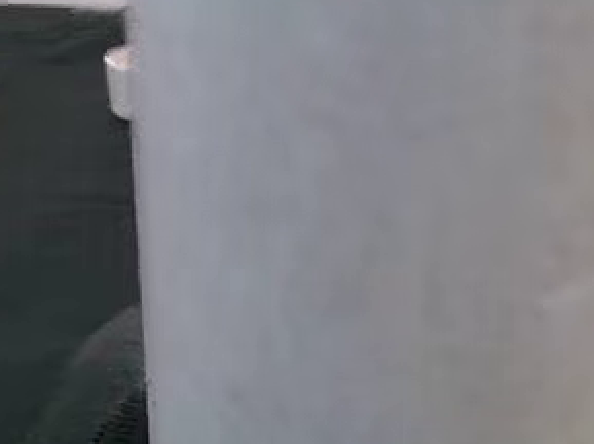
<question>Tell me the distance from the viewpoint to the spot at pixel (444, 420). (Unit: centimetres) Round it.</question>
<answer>~5 cm</answer>
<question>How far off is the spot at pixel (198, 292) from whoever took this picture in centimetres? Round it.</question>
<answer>~5 cm</answer>
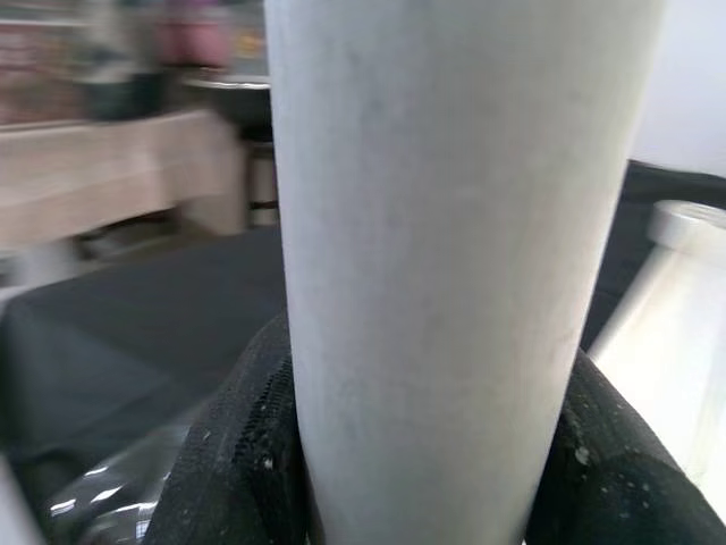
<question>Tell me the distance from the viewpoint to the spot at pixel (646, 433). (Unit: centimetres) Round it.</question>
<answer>~6 cm</answer>
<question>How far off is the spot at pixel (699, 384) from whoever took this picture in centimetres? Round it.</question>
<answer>~26 cm</answer>
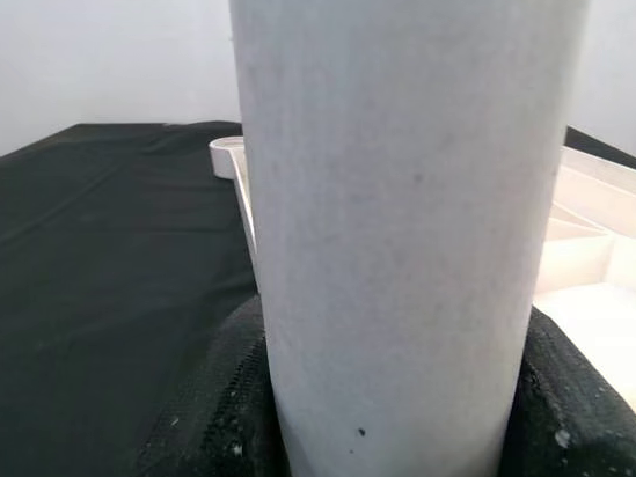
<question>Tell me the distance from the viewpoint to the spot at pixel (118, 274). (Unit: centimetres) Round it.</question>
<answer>~32 cm</answer>
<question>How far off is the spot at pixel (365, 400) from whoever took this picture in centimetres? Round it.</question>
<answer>~6 cm</answer>
